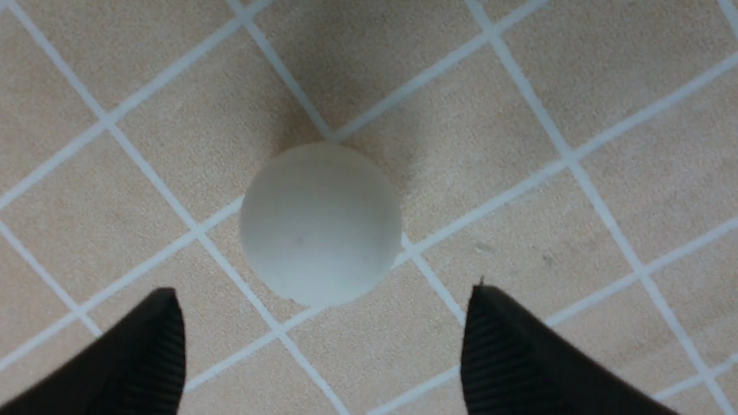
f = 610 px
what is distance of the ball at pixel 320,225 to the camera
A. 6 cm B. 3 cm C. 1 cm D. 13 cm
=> D. 13 cm
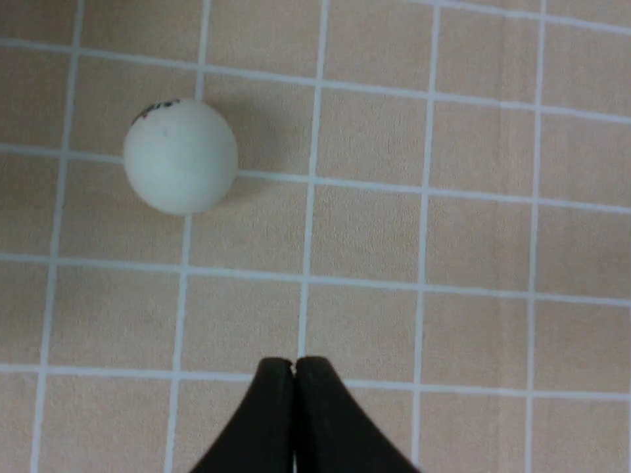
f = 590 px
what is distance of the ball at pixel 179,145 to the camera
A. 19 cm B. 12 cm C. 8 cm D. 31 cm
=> A. 19 cm
